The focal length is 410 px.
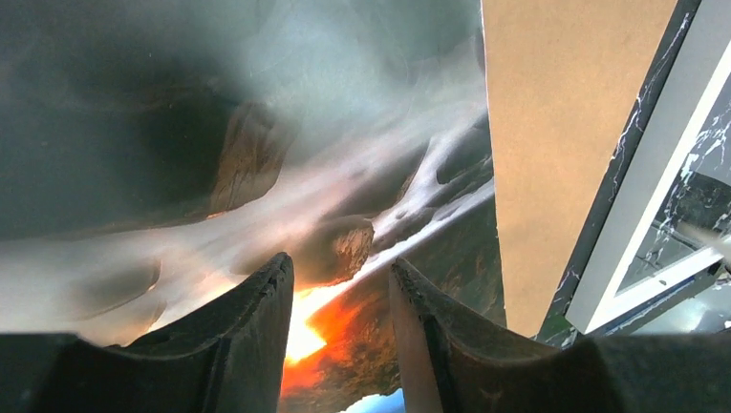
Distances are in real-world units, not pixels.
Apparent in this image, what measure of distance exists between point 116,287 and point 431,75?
0.17 meters

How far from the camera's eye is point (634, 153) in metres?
0.32

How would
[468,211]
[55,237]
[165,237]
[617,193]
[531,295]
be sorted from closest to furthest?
[55,237] → [165,237] → [468,211] → [617,193] → [531,295]

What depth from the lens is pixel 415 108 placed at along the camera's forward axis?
0.19 metres

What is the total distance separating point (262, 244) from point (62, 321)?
0.09 meters

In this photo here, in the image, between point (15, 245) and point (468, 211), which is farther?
point (468, 211)

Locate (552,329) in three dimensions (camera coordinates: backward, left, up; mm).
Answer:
(-441, -197, -130)

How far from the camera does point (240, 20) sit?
0.454ft

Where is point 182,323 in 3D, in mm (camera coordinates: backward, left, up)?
(-82, 38, -24)

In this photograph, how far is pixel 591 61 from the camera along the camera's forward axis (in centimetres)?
23.8

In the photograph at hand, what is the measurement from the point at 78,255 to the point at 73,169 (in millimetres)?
37

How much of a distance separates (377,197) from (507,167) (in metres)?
0.09

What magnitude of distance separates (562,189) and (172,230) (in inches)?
10.04

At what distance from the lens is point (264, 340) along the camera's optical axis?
0.318 ft

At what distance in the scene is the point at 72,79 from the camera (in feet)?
0.40

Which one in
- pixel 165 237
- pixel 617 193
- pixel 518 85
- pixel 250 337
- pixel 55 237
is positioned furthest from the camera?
pixel 617 193

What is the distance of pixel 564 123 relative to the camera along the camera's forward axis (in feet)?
0.84

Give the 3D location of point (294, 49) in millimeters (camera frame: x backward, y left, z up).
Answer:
(-152, 26, 58)

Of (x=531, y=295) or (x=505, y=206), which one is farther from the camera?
(x=531, y=295)

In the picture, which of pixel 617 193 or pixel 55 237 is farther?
pixel 617 193

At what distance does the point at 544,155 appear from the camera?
0.867 ft

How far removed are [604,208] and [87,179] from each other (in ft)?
1.18

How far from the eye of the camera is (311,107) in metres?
0.17
